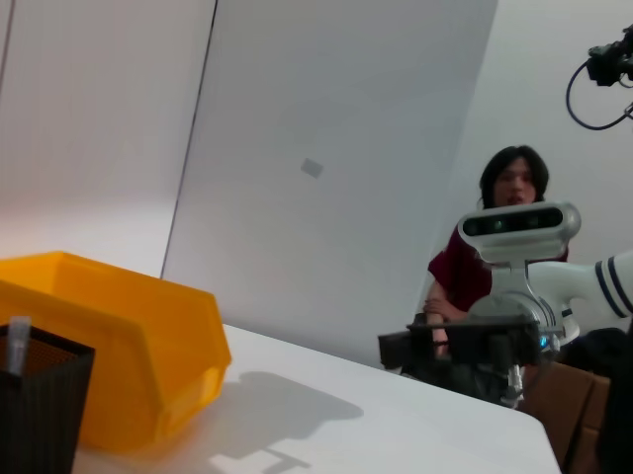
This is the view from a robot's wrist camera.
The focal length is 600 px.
Prompt: Tell me the distance from the viewpoint to point (346, 81). Use a full sentence.
Response: Point (346, 81) is at a depth of 0.88 m.

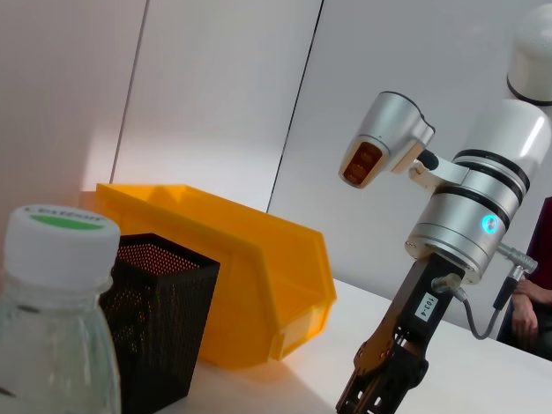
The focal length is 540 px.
Prompt: Tell me the distance from the viewpoint to the bottle cap at (60, 233). Use a full sentence.
Response: The bottle cap at (60, 233) is at a depth of 0.15 m.

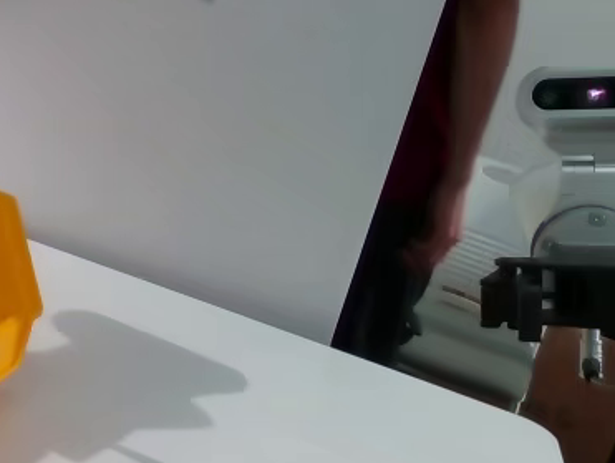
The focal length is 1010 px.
Prompt: Tell me the distance from the viewpoint to point (330, 20). Use a full sentence.
Response: Point (330, 20) is at a depth of 0.86 m.

